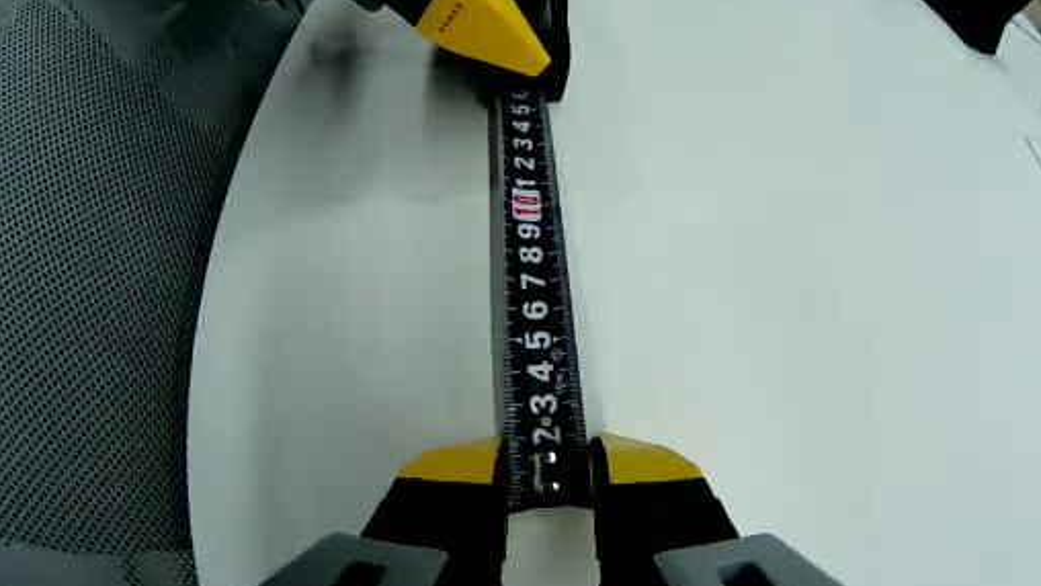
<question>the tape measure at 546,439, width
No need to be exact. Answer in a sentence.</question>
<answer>For the tape measure at 546,439, the width is 2 centimeters.</answer>
